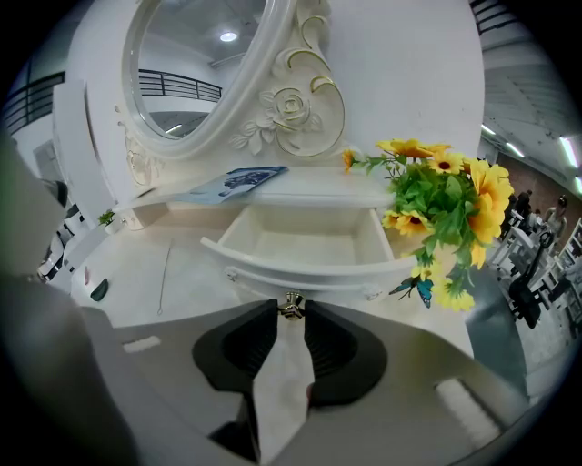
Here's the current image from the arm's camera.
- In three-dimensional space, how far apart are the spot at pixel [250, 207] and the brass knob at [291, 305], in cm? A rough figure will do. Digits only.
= 12
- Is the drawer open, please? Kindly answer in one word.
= Yes
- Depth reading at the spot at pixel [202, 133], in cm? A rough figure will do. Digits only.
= 21
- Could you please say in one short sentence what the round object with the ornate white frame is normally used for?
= It is a mirror, normally used for looking at one's reflection.
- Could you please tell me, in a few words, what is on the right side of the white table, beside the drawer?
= Yellow artificial-looking flowers
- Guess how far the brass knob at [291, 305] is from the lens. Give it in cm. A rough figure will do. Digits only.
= 10
